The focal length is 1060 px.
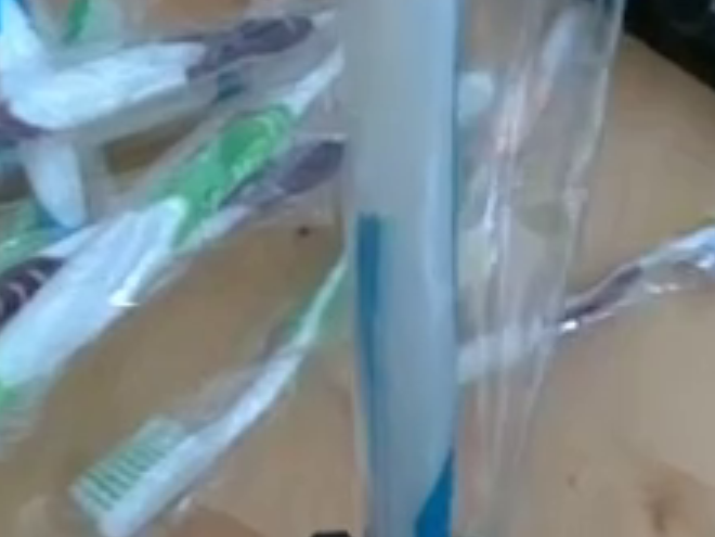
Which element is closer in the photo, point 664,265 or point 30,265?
point 30,265

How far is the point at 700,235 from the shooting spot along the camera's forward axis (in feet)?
1.218

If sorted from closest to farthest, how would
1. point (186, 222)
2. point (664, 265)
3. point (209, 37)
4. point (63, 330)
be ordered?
point (63, 330), point (186, 222), point (209, 37), point (664, 265)

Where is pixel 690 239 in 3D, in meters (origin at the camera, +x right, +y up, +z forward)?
(0.113, 0.009, 0.369)

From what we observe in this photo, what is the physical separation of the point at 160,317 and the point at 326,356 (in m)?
0.045

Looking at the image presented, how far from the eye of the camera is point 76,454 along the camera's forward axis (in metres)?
0.217

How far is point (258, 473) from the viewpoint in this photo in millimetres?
237

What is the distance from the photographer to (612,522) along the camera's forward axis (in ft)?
0.940

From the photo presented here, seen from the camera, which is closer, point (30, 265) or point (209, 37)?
point (30, 265)

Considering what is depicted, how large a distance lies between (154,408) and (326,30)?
122 mm

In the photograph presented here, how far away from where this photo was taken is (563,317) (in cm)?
31.8

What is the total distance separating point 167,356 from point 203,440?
0.077 ft

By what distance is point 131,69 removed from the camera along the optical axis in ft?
0.836

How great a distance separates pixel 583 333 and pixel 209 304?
12.5 cm

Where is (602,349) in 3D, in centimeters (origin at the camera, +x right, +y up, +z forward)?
(7.4, -2.5, 32.4)

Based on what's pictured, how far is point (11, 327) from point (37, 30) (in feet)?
0.278

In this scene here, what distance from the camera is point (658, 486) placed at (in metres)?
0.303

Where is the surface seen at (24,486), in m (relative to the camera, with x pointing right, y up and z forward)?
(-0.068, -0.044, 0.207)

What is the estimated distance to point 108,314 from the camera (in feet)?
0.691

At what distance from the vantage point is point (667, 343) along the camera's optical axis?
0.343 meters

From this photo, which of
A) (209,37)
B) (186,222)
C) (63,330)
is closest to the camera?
(63,330)

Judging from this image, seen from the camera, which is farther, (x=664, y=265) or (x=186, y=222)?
(x=664, y=265)

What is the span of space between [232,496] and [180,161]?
78mm
